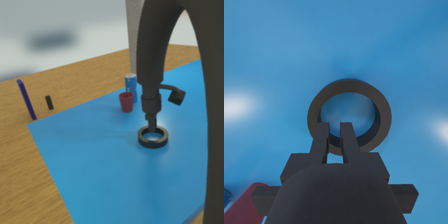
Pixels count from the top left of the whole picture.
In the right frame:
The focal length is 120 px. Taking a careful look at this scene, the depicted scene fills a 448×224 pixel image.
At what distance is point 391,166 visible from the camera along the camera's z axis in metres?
0.193

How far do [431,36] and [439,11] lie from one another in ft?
0.074

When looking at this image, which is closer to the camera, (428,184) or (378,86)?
(378,86)

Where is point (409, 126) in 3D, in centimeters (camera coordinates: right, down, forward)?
(10.5, 2.1, 16.5)

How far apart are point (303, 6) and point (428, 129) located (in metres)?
0.219

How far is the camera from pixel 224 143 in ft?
0.618

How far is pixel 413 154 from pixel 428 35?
16.2 centimetres

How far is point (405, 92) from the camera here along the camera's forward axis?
14.8 centimetres

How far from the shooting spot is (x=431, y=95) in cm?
14.8

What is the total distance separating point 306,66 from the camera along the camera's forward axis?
0.462ft

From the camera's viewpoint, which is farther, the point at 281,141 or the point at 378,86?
the point at 281,141

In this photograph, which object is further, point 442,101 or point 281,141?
point 281,141

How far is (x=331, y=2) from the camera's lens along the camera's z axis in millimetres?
118

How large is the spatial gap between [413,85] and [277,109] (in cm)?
18.2

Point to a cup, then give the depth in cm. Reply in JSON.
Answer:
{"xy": [244, 208], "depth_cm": 17.4}

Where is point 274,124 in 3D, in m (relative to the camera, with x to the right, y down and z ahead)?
(-0.092, 0.018, 0.172)

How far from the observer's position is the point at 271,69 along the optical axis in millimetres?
144

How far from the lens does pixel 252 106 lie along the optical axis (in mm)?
163
